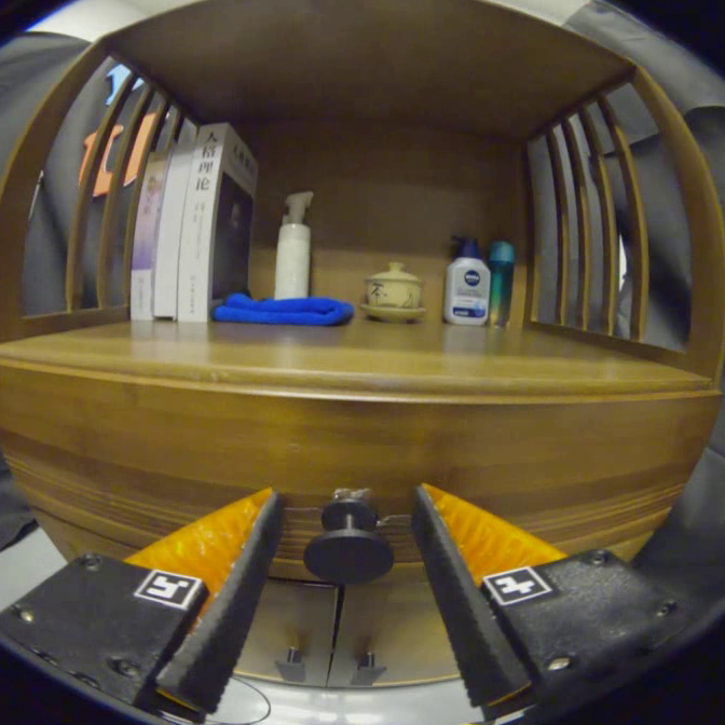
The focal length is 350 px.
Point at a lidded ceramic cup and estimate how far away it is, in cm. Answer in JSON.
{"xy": [394, 291], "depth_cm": 41.0}
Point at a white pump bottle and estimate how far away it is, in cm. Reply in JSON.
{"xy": [293, 248], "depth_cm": 43.2}
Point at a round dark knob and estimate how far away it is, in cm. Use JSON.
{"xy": [349, 550], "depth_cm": 11.3}
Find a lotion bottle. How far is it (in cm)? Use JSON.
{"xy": [467, 283], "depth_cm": 43.6}
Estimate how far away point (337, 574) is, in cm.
11.5
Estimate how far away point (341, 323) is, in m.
0.367
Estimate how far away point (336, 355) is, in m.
0.198
